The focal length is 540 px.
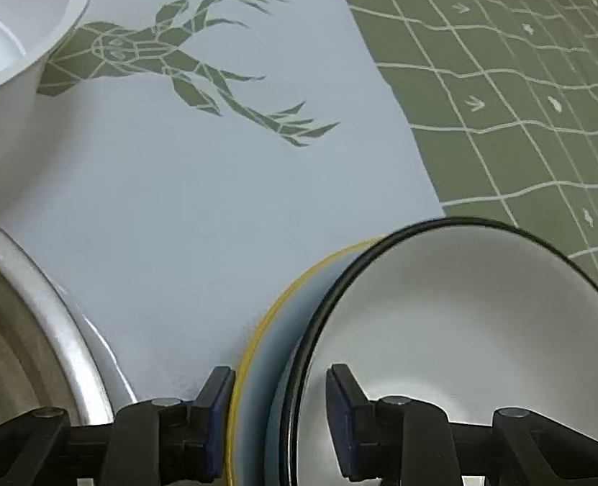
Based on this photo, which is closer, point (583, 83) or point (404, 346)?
point (404, 346)

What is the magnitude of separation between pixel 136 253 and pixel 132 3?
14.4cm

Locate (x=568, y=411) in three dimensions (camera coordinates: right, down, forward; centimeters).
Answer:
(10.4, 6.4, 18.3)

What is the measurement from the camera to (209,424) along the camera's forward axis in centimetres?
10.6

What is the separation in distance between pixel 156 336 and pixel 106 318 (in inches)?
0.75

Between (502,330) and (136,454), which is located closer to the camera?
(136,454)

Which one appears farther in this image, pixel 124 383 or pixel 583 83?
pixel 583 83

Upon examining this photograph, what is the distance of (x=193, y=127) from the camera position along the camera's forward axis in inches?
9.11

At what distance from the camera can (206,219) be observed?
8.40 inches

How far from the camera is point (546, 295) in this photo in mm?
187

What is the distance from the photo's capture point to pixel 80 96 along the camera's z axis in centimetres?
21.5

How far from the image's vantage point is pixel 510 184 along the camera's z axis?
0.304 m

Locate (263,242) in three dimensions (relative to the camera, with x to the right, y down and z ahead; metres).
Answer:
(-0.015, 0.000, 0.219)

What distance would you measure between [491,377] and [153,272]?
0.444ft

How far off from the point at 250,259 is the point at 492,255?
0.093 meters

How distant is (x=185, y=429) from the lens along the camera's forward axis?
0.332 ft

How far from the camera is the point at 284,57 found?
0.277 m

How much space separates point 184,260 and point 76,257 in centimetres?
4.1

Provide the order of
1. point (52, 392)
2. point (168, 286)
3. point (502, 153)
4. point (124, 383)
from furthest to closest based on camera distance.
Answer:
point (502, 153) > point (168, 286) > point (124, 383) > point (52, 392)

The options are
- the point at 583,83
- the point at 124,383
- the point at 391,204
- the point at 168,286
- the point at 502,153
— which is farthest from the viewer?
the point at 583,83

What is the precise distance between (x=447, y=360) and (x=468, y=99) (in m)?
0.199

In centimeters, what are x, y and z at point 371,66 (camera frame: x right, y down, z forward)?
(4.3, -10.3, 30.3)

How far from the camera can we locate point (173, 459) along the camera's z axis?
9.4 cm
